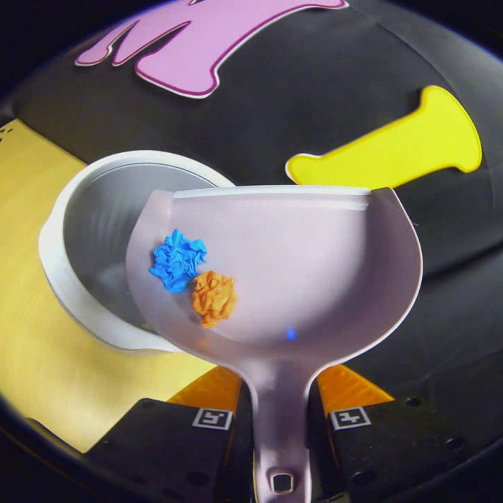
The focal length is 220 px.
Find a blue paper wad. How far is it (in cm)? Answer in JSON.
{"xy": [177, 259], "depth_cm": 15.4}
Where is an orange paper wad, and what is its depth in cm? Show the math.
Pixel: (214, 297)
Endpoints: (191, 298), (237, 300)
Size in pixels = √((237 - 191)² + (300 - 298)²) = 46 px
Physical size ≈ 3.2 cm
Depth = focal length × physical size / size in pixels = 220 × 3.2 / 46 = 15.3 cm
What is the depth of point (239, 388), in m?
0.093
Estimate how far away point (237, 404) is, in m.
0.079
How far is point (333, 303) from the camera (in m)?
0.155
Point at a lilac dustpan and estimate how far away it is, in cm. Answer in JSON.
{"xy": [313, 273], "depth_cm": 16.3}
